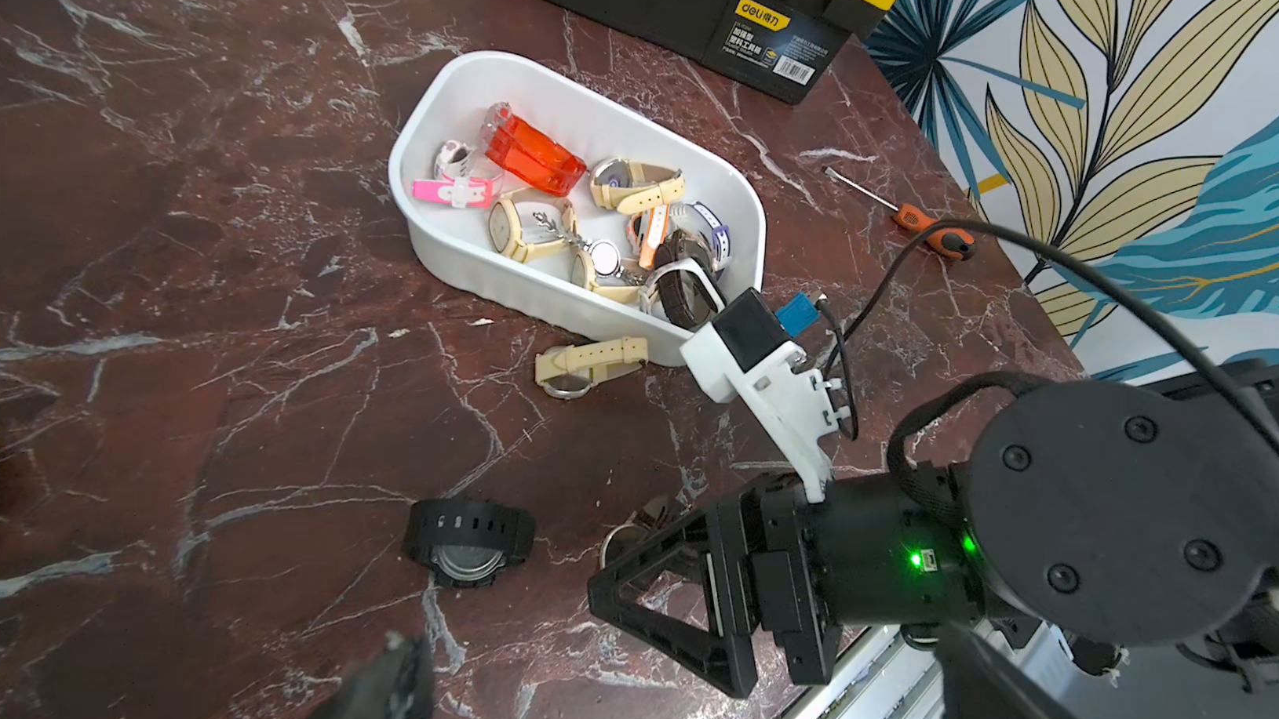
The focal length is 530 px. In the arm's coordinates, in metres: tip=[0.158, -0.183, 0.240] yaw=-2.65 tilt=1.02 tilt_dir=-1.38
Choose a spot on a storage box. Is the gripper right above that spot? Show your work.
Storage box: pixel (502, 278)
Where the gripper would land: (496, 654)
Gap right in the image ≈ -0.033 m
Gap up in the image ≈ 0.191 m
Image right, in the arm's axes = (cos(yaw), sin(yaw)) = (cos(-2.65), sin(-2.65)) = (-0.882, -0.472)
Image up, in the arm's axes = (-sin(yaw), cos(yaw)) = (0.472, -0.882)
Move = gap right · image right + gap up · image up = -0.033 · (-0.882, -0.472) + 0.191 · (0.472, -0.882) = (0.119, -0.153) m
New position = tip + move = (0.158, -0.183) + (0.119, -0.153) = (0.277, -0.336) m
Distance to move = √(0.119² + (-0.153)²) = 0.194 m
Lined up (within 0.02 m)? 0.194 ≥ 0.02, so no
